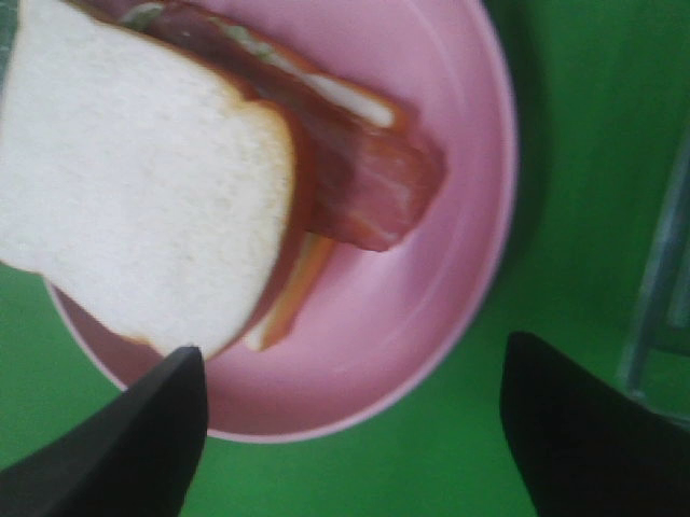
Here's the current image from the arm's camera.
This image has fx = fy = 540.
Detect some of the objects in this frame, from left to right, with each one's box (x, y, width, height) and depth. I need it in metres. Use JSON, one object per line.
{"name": "white bread slice", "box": [0, 0, 313, 358], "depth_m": 0.185}
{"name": "pink plate", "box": [50, 0, 468, 443], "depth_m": 0.212}
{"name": "bacon slice", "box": [88, 0, 355, 251], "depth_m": 0.187}

